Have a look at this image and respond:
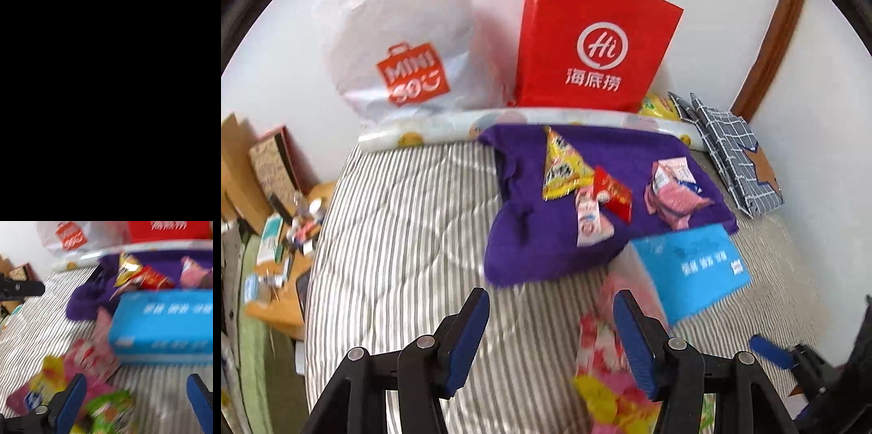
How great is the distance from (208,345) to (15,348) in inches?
13.80

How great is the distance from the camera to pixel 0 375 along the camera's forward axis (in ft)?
0.931

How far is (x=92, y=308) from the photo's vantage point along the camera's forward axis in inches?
11.18

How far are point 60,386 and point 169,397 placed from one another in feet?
0.392

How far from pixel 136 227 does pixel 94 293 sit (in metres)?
0.246

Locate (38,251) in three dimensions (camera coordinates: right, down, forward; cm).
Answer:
(-34.0, -36.0, 71.0)

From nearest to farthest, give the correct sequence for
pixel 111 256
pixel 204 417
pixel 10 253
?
pixel 204 417, pixel 111 256, pixel 10 253

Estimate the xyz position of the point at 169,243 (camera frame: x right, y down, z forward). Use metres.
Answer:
(0.150, -0.212, 0.364)

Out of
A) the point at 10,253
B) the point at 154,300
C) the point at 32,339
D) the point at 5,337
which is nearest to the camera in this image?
the point at 154,300

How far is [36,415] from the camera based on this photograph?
71 millimetres

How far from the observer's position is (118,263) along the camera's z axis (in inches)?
16.32

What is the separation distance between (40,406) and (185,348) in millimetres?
146

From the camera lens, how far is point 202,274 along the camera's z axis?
0.216 metres

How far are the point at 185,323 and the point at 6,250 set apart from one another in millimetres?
989

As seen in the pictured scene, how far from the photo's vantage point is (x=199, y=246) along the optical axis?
33.2 centimetres

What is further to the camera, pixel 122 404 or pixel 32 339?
pixel 32 339

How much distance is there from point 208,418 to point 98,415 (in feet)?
0.288

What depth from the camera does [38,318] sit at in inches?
14.91

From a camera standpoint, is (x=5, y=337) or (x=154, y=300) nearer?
(x=154, y=300)

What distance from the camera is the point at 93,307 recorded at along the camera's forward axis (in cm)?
28.3

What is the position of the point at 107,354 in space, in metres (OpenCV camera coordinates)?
(0.001, 0.033, 0.207)

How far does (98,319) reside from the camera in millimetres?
229

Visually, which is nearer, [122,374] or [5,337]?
[122,374]
